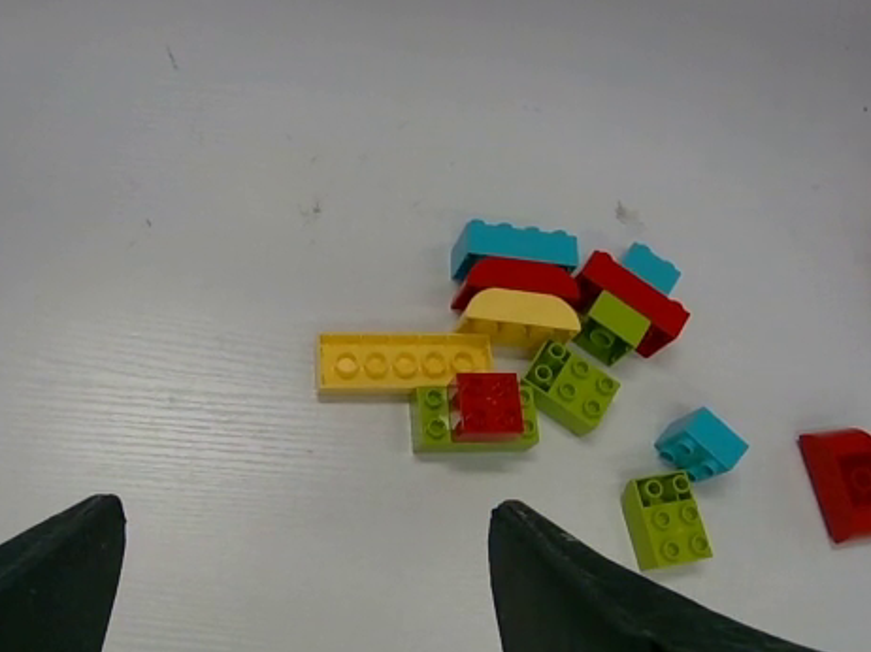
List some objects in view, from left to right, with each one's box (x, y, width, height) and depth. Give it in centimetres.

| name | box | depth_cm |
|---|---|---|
| yellow toy brick | [317, 334, 177, 60] | 38.6 |
| green toy brick | [411, 384, 128, 68] | 37.3 |
| red toy brick | [449, 373, 75, 70] | 35.9 |
| blue toy brick | [451, 220, 128, 61] | 39.3 |
| red toy brick | [451, 258, 128, 55] | 39.1 |
| yellow toy brick | [458, 288, 123, 64] | 38.3 |
| green toy brick | [522, 341, 98, 94] | 38.9 |
| green toy brick | [575, 292, 75, 74] | 39.0 |
| red toy brick | [577, 251, 113, 107] | 39.8 |
| green toy brick | [622, 471, 91, 100] | 37.5 |
| blue toy brick | [622, 243, 59, 53] | 40.5 |
| blue toy brick | [654, 407, 94, 75] | 37.6 |

